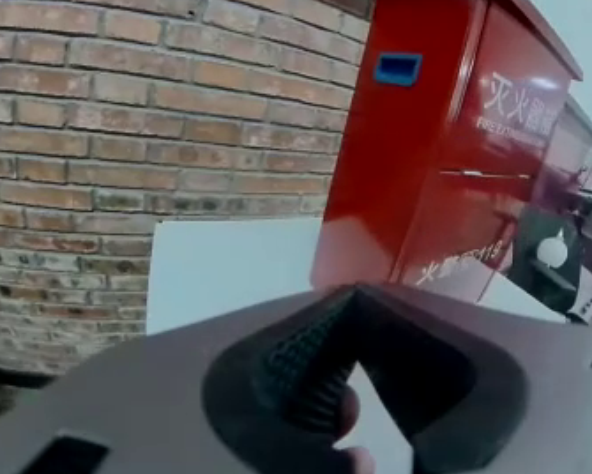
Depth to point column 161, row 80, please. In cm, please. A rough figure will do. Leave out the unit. 44
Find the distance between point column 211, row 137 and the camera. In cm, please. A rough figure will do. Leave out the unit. 54
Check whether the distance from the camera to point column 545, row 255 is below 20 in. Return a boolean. false
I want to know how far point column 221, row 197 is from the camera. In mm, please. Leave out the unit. 636
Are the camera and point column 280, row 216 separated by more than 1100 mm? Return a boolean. false
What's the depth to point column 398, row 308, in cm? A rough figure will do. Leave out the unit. 9
